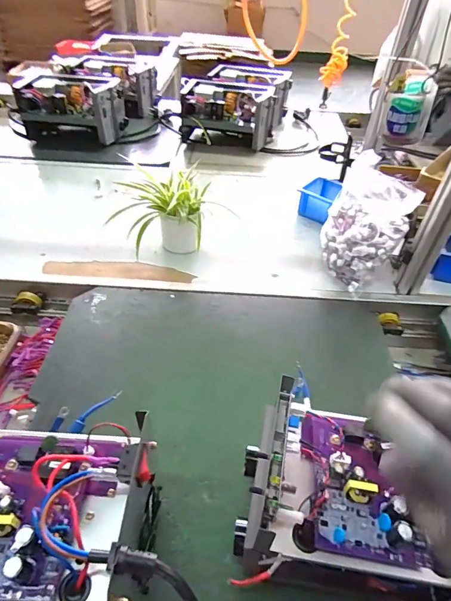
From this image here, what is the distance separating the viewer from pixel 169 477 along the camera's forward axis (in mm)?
482

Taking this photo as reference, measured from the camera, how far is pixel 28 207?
1274 mm

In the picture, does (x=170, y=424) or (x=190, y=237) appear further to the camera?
(x=190, y=237)

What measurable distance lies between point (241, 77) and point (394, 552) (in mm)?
1512

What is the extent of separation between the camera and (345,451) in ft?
1.208

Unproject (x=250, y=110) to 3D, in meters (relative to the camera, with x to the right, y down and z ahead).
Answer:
(0.081, -0.620, 1.229)

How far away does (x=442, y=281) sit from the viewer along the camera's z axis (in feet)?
2.630

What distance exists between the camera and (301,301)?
73.1cm

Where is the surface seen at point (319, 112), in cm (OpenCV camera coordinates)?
(39.4, -78.8, 157.7)

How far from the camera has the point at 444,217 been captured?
0.651 metres

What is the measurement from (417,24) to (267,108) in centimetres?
46.2

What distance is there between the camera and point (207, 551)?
45.0cm

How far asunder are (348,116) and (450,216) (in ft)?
3.823

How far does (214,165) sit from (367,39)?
2.587 feet

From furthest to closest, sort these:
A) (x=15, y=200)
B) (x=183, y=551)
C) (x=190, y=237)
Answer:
1. (x=15, y=200)
2. (x=190, y=237)
3. (x=183, y=551)

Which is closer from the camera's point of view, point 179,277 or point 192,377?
point 192,377

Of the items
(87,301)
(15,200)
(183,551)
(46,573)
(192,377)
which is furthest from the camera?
(15,200)

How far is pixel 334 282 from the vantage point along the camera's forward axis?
2.588ft

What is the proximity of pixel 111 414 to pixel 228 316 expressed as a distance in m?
0.297

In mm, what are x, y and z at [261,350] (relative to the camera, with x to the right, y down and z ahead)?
(65, 90, 681)

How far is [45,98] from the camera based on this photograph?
3.781ft

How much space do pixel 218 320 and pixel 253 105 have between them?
32.24 inches

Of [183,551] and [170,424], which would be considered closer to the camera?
[183,551]
